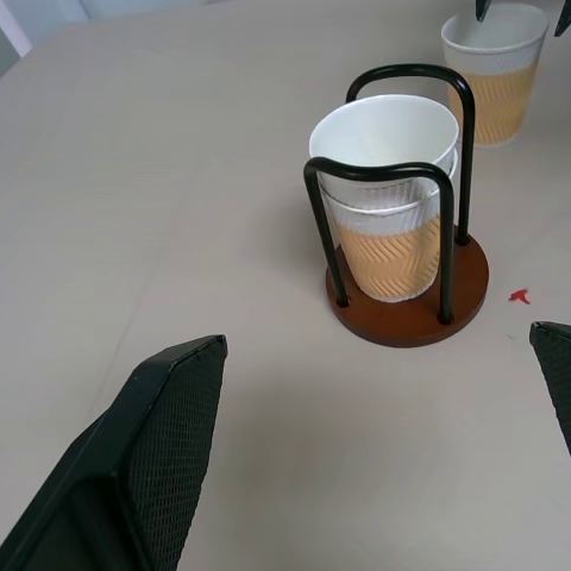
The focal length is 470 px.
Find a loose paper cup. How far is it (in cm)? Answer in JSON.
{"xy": [495, 66], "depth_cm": 31.1}
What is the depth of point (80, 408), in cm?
29.0
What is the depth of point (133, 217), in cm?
38.5
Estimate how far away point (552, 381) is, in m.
0.096
